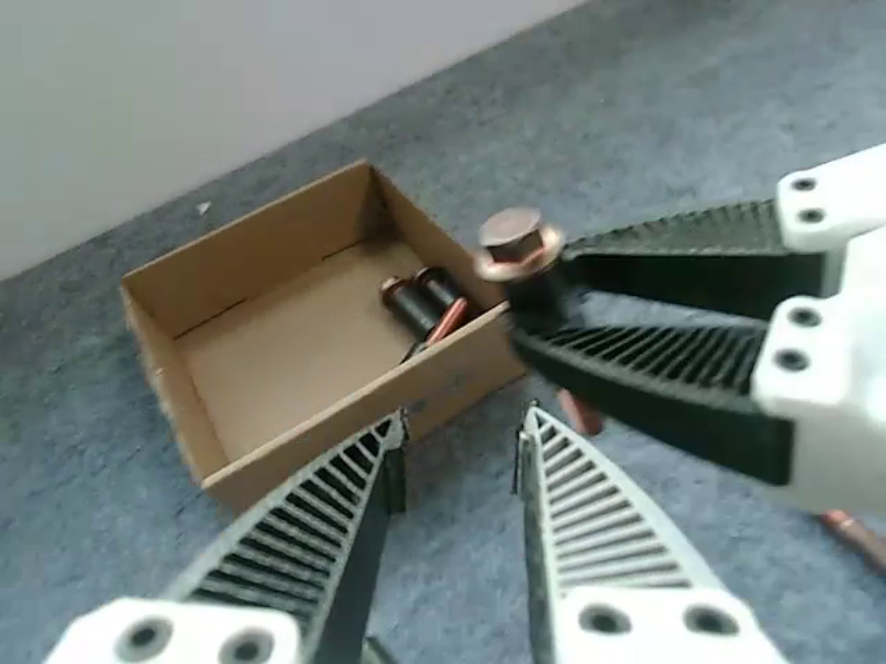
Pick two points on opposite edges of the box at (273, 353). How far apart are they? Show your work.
Actual size ≈ 15.4 cm
Endpoints: (162, 407), (471, 260)
Size in pixels = √((471 − 162)² + (407 − 260)²) = 342 px
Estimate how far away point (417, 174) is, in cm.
43.2
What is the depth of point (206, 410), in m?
0.324
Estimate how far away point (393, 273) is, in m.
0.368
